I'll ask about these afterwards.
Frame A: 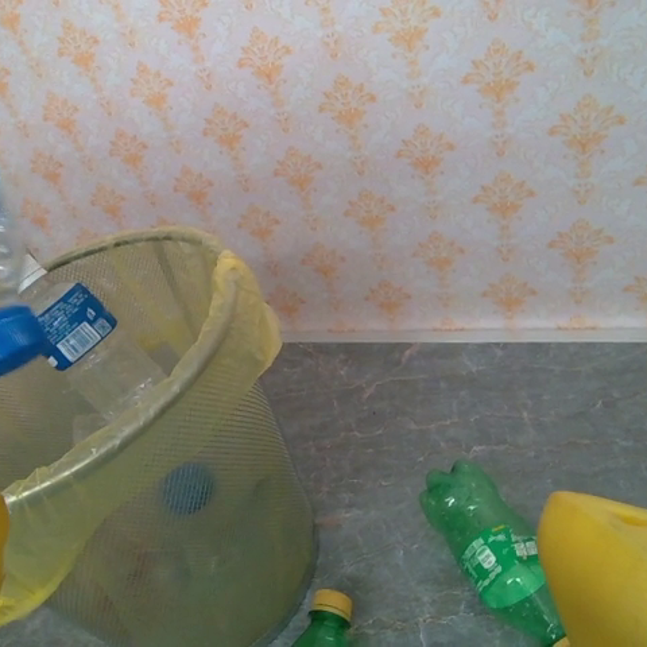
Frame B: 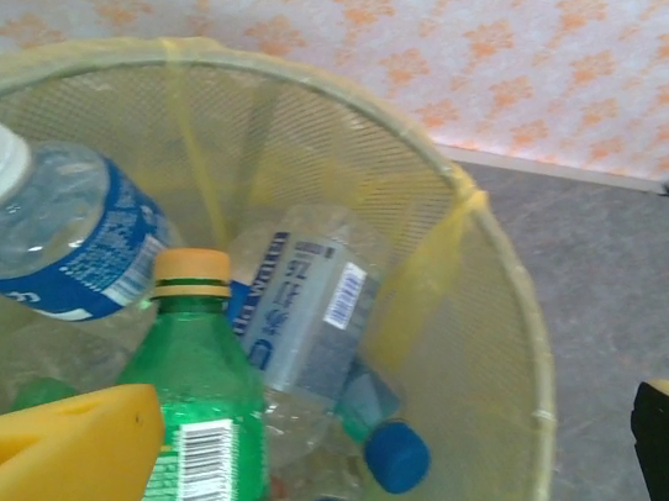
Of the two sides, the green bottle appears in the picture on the left.
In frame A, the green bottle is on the right.
